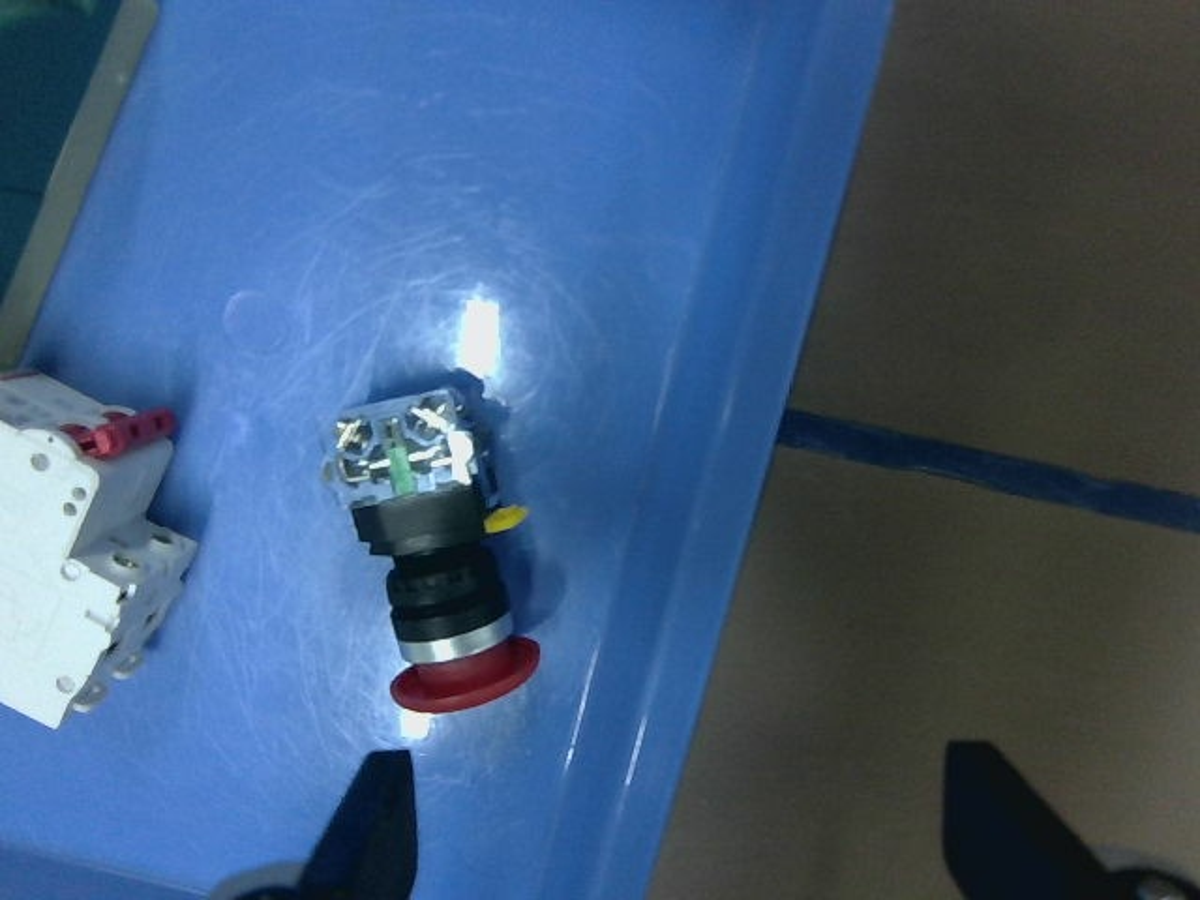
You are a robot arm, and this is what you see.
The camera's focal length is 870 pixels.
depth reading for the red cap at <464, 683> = 20.1cm
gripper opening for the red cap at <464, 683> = 1.1cm
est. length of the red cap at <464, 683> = 3.5cm
